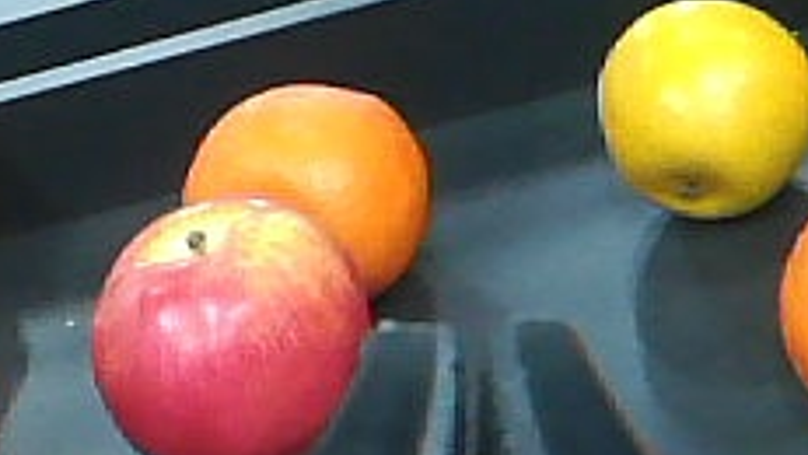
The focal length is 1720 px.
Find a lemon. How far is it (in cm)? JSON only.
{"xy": [711, 99], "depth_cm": 63.8}
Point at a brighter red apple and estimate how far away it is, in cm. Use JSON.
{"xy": [236, 316], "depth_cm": 54.3}
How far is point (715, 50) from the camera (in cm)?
64.8
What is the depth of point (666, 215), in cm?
69.5
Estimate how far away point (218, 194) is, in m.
0.680
